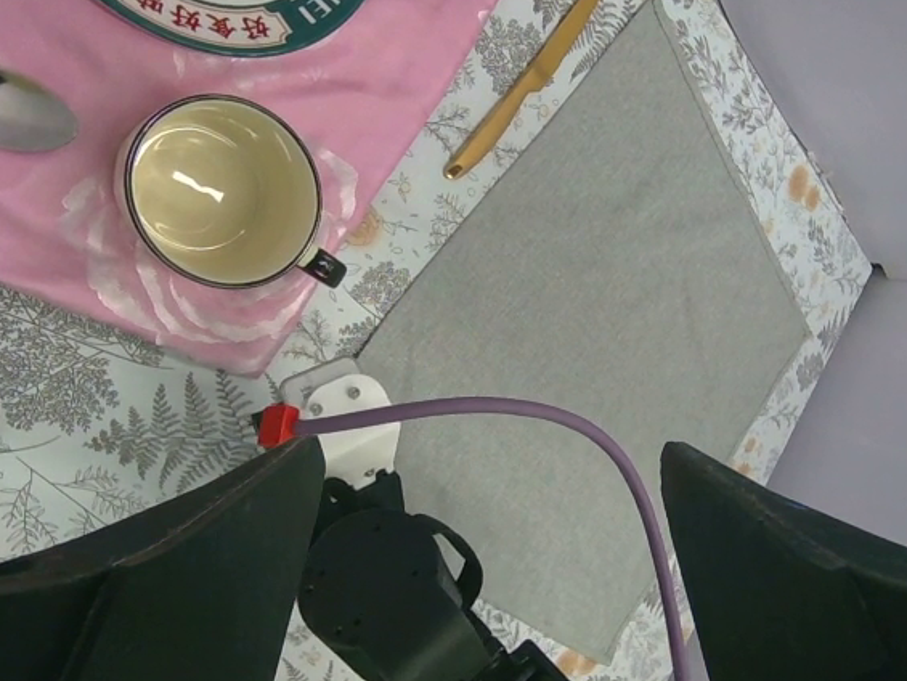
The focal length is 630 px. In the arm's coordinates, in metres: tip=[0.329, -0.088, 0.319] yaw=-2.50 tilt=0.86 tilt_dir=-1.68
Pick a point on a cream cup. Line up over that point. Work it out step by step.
Cream cup: pixel (215, 179)
Going straight down, the gripper lands at: (190, 295)
Offset right in the image ≈ 0.022 m
Offset up in the image ≈ 0.065 m
Image right, in the arm's axes = (cos(yaw), sin(yaw)) = (cos(-2.50), sin(-2.50)) = (-0.801, -0.598)
Image up, in the arm's axes = (-sin(yaw), cos(yaw)) = (0.598, -0.801)
Move = offset right × image right + offset up × image up = 0.022 × (-0.801, -0.598) + 0.065 × (0.598, -0.801) = (0.021, -0.065) m
Goal = tip + move = (0.329, -0.088) + (0.021, -0.065) = (0.350, -0.153) m
Length of the move = √(0.021² + (-0.065)²) = 0.068 m
Lined up before moving (within 0.02 m)? 0.068 ≥ 0.02, so no
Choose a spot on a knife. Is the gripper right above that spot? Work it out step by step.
Knife: pixel (536, 74)
Going straight down, the gripper lands at: (190, 295)
Offset right in the image ≈ 0.262 m
Offset up in the image ≈ 0.143 m
Image right, in the arm's axes = (cos(yaw), sin(yaw)) = (cos(-2.50), sin(-2.50)) = (-0.801, -0.598)
Image up, in the arm's axes = (-sin(yaw), cos(yaw)) = (0.598, -0.801)
Move = offset right × image right + offset up × image up = 0.262 × (-0.801, -0.598) + 0.143 × (0.598, -0.801) = (-0.124, -0.271) m
Goal = tip + move = (0.329, -0.088) + (-0.124, -0.271) = (0.205, -0.359) m
Length of the move = √((-0.124)² + (-0.271)²) = 0.298 m
Lined up (within 0.02 m)? 0.298 ≥ 0.02, so no
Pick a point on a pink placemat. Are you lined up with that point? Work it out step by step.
Pink placemat: pixel (358, 93)
Going straight down, the gripper lands at: (190, 295)
Offset right in the image ≈ 0.109 m
Offset up in the image ≈ 0.116 m
Image right, in the arm's axes = (cos(yaw), sin(yaw)) = (cos(-2.50), sin(-2.50)) = (-0.801, -0.598)
Image up, in the arm's axes = (-sin(yaw), cos(yaw)) = (0.598, -0.801)
Move = offset right × image right + offset up × image up = 0.109 × (-0.801, -0.598) + 0.116 × (0.598, -0.801) = (-0.018, -0.158) m
Goal = tip + move = (0.329, -0.088) + (-0.018, -0.158) = (0.311, -0.246) m
Length of the move = √((-0.018)² + (-0.158)²) = 0.159 m
Lined up (within 0.02 m)? 0.159 ≥ 0.02, so no
